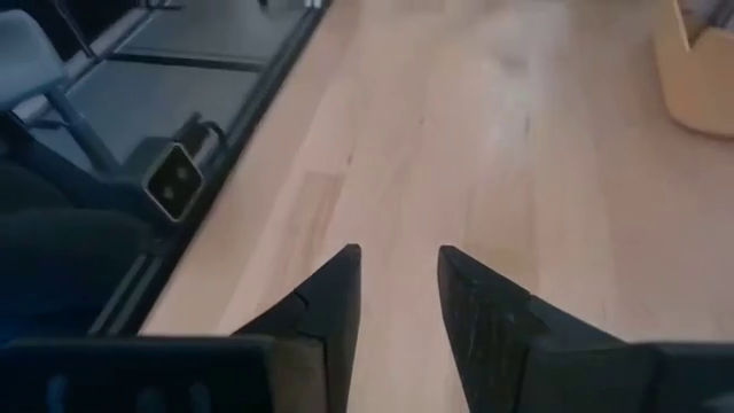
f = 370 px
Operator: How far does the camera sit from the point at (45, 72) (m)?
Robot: 0.502
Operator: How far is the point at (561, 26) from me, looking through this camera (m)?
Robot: 0.398
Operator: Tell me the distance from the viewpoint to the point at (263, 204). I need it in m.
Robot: 0.277
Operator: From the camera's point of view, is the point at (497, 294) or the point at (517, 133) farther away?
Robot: point at (517, 133)
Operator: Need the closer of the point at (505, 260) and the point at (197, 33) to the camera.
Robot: point at (505, 260)
